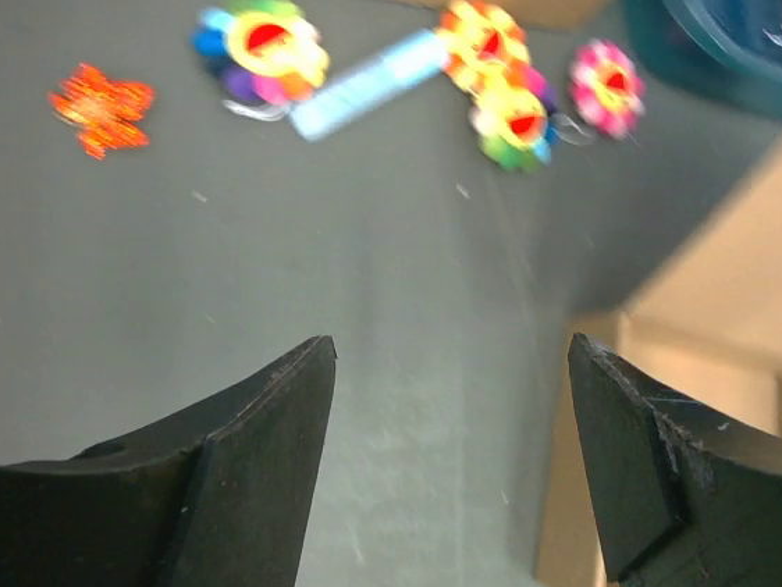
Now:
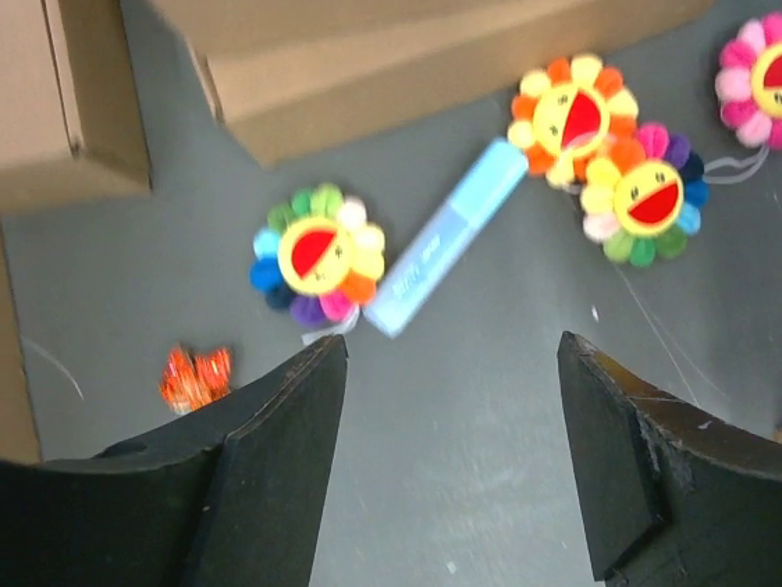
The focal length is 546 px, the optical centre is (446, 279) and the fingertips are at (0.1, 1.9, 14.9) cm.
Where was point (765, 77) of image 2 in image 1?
[603, 79]
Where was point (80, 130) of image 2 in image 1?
out of view
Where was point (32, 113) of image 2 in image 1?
out of view
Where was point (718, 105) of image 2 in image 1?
[573, 86]
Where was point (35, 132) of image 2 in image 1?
out of view
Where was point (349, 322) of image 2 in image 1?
[276, 114]
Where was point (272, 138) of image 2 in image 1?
out of view
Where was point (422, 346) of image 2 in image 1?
[331, 162]
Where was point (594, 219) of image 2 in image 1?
[484, 116]
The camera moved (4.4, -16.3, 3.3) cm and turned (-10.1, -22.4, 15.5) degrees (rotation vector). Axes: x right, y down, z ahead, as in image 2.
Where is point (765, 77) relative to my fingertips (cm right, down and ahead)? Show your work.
Same point in image 1: (603, 79)
Lens distortion: small
With the camera's turn undone = (603, 79) rotated by (10.1, 22.4, -15.5) degrees = (808, -180)
Parallax in y = -180 - 77 = -257 px
Pixels from centre = -180 - 279 = -459 px
Depth = (focal length * move down - pixels from centre * move ahead) / parallax = (546 * (-16.3) - (-459) * 3.3) / (-257) = (-8899.8 - (-1514.7)) / (-257) = -7385.1 / (-257) = 28.7 cm
Right of the camera: about 17.0 cm
Down from the camera: about -10.8 cm
From the fingertips = (right, down, depth) - fingertips = (17.0, -10.8, 28.7) - (0.1, 1.9, 14.9) = (16.9, -12.7, 13.8) cm
Would the fingertips close on that exact spot? no
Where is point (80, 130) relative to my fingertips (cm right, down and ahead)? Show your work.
Same point in image 1: out of view, so can't triangulate
Estimated depth: about 23.2 cm
Right of the camera: about -15.8 cm
Down from the camera: about -6.4 cm
From the fingertips = (right, down, depth) - fingertips = (-15.8, -6.4, 23.2) - (0.1, 1.9, 14.9) = (-15.9, -8.3, 8.3) cm
Would the fingertips close on that exact spot? no
